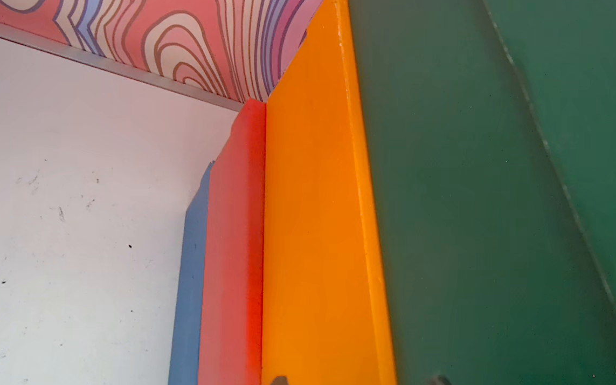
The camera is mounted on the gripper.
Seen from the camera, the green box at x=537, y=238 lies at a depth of 0.10 meters.
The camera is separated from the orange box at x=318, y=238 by 0.20 meters.
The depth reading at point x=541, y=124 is 0.10 meters.
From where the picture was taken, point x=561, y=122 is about 0.09 meters away.
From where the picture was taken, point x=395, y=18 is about 0.18 meters away.
